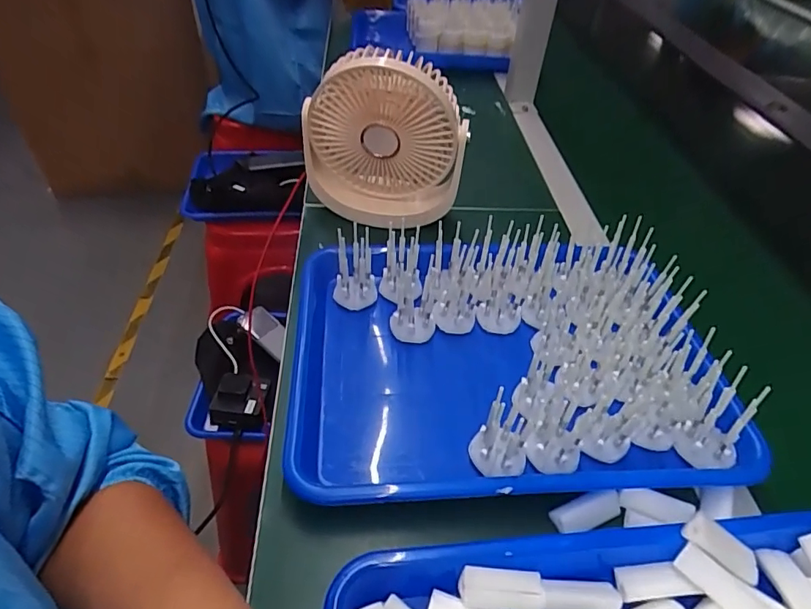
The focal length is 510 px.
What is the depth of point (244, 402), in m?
0.73
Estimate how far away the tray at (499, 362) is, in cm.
40.6
